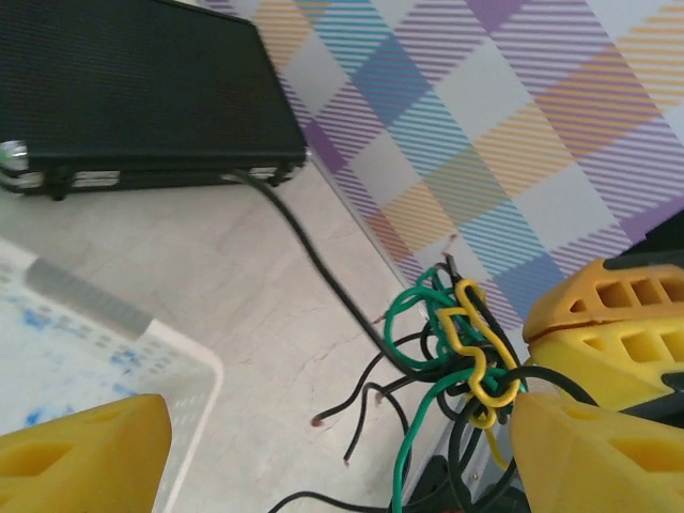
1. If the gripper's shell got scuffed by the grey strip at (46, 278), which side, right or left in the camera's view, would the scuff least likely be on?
Right.
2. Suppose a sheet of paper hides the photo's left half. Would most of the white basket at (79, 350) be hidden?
Yes.
